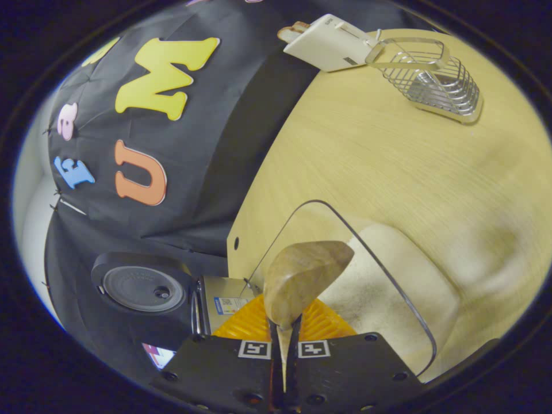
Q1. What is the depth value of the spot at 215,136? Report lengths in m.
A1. 0.591 meters

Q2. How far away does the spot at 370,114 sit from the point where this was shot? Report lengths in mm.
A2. 272 millimeters

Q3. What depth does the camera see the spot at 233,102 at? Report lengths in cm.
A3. 50.4 centimeters

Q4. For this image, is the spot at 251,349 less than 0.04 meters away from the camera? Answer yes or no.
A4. no

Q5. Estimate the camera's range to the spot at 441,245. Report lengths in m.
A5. 0.136 meters

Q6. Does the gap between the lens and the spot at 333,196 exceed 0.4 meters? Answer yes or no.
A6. no

